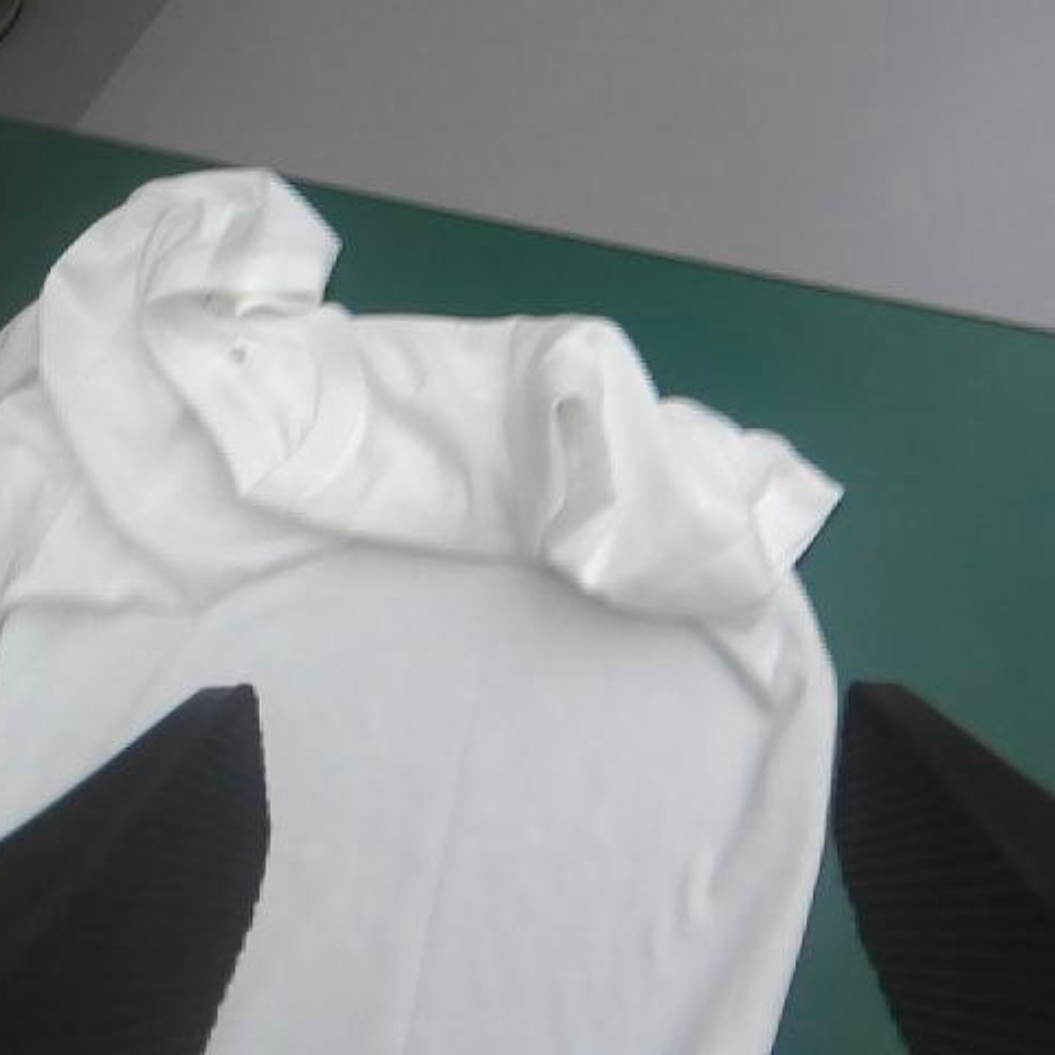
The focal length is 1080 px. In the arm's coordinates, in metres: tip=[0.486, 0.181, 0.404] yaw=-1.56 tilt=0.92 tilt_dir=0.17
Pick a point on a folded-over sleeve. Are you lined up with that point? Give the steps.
Folded-over sleeve: at (678, 495)
Going straight down, the gripper lands at: (705, 1015)
Gap right in the image ≈ 0.004 m
Gap up in the image ≈ 0.188 m
Image right, in the arm's axes = (cos(yaw), sin(yaw)) = (cos(-1.56), sin(-1.56)) = (0.011, -1.000)
Image up, in the arm's axes = (-sin(yaw), cos(yaw)) = (1.000, 0.011)
Move = gap right × image right + gap up × image up = 0.004 × (0.011, -1.000) + 0.188 × (1.000, 0.011) = (0.188, -0.002) m
Target = tip + move = (0.486, 0.181) + (0.188, -0.002) = (0.674, 0.179) m
Distance to move = √(0.188² + (-0.002)²) = 0.188 m
Lined up (within 0.02 m)? 0.188 ≥ 0.02, so no
